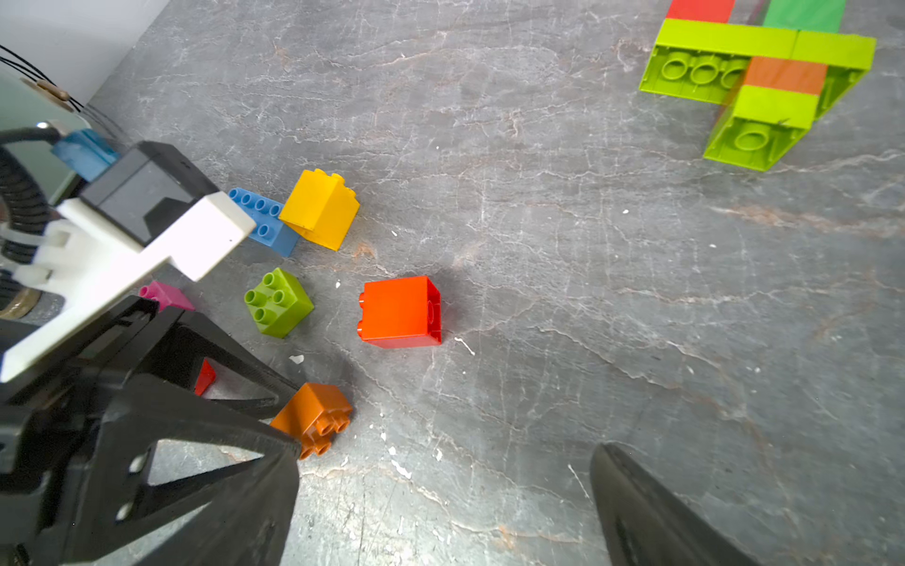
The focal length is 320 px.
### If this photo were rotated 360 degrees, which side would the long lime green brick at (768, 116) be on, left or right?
right

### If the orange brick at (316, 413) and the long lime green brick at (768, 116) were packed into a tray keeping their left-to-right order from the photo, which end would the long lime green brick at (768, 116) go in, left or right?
right

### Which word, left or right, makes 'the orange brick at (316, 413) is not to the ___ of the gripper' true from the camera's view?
right

